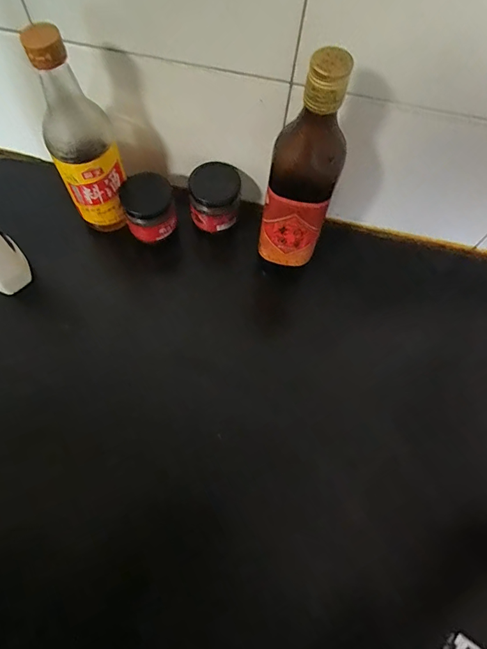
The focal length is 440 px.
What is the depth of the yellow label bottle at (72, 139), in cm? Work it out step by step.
Edge pixels: (43, 21), (107, 231)
Physical size ≈ 22.5 cm
Size in pixels = √((107 - 43)² + (231 - 21)²) = 220 px
Distance = focal length · physical size / size in pixels = 440 · 22.5 / 220 = 45.0 cm
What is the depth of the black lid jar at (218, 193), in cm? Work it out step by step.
Edge pixels: (213, 161), (213, 234)
Physical size ≈ 8.7 cm
Size in pixels = 234 - 161 = 73 px
Distance = focal length · physical size / size in pixels = 440 · 8.7 / 73 = 52.4 cm
